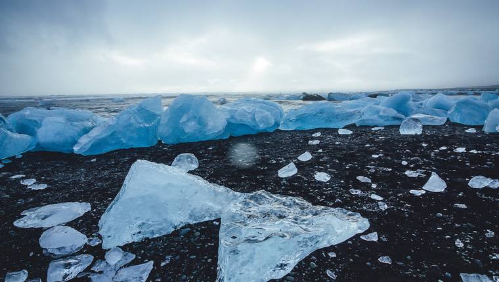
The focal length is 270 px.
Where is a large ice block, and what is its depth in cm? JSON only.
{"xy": [160, 203], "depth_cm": 130.3}
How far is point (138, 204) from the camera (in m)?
1.277
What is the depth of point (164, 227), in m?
1.245
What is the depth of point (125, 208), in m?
1.259
